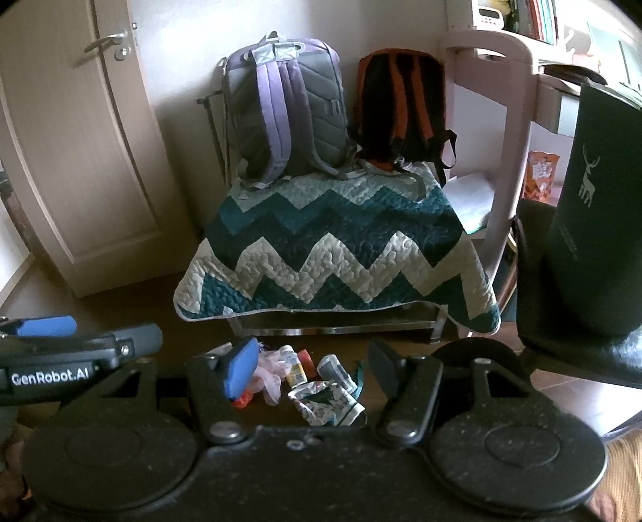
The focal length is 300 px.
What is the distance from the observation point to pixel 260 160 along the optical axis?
759mm

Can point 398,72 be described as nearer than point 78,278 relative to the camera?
Yes

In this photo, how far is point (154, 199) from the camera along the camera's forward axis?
959mm

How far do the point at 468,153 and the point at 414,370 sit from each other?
3.349ft

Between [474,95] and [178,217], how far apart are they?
112.4cm

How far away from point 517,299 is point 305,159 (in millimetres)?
632

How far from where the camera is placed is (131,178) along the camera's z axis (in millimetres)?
884

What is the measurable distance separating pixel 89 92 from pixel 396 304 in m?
1.150

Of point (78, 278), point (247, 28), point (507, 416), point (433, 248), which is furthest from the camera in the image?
point (78, 278)

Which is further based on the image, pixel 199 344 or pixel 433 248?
pixel 199 344

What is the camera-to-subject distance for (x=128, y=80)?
0.651 metres

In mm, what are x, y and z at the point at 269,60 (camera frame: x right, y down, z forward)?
(-113, -510, 576)

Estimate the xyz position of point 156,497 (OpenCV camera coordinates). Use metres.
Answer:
(-0.027, 0.037, 0.034)

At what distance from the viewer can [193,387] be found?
7.2 cm

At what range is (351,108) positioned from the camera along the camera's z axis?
77.4cm

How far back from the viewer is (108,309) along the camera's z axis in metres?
1.079

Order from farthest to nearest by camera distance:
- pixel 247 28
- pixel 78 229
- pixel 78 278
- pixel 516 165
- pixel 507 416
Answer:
pixel 78 278
pixel 78 229
pixel 247 28
pixel 516 165
pixel 507 416

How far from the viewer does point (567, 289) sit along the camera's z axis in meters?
0.309

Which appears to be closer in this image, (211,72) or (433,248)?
(433,248)

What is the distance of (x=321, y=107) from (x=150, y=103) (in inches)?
21.97

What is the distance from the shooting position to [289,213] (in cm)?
69.9

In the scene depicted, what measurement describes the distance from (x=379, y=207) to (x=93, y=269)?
4.011ft

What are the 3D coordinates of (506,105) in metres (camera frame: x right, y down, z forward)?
(0.377, -0.335, 0.438)
